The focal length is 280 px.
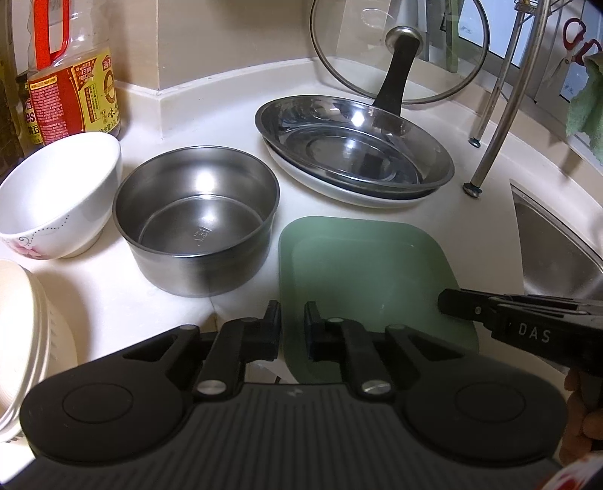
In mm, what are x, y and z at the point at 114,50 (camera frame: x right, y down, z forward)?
(-260, -272, 274)

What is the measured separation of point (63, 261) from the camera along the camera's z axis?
0.172 meters

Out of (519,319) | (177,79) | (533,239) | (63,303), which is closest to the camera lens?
(519,319)

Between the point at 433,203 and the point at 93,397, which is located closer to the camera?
the point at 93,397

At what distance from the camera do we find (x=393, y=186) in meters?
0.216

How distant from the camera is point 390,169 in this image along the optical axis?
0.294 m

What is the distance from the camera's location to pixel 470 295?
0.532ft

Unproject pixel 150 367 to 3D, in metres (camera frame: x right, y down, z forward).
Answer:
(-0.038, 0.035, 0.063)

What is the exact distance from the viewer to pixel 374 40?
49.9cm

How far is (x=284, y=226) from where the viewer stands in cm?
23.2

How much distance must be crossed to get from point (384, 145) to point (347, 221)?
0.529 ft

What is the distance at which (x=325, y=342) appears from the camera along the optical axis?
0.100 metres

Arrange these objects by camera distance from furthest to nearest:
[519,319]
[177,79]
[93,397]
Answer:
[177,79] > [519,319] > [93,397]

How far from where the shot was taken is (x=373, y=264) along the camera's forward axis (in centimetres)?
21.3

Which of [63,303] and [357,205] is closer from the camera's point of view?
[63,303]

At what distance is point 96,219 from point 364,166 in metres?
0.262

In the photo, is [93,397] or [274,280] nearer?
[93,397]

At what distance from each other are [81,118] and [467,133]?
68.0 centimetres

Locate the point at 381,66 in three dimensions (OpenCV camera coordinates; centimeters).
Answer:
(20.1, -39.4, 53.2)

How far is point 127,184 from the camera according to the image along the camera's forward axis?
0.171 meters

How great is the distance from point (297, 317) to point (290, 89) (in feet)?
1.472

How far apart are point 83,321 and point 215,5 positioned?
37.0cm

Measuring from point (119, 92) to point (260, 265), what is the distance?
13.26 inches
